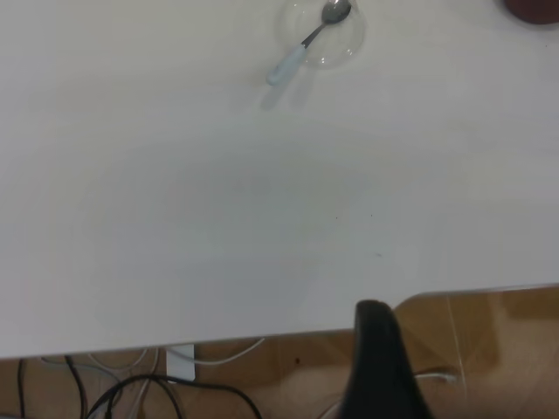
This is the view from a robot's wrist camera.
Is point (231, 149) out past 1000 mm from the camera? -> No
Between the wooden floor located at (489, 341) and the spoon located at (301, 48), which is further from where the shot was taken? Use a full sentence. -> Of the spoon located at (301, 48) and the wooden floor located at (489, 341), the one with the larger depth is the wooden floor.
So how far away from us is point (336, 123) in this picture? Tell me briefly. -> Point (336, 123) appears at a camera distance of 502 mm.
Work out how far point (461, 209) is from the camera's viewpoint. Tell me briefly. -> The range from the camera to point (461, 209) is 478 mm.
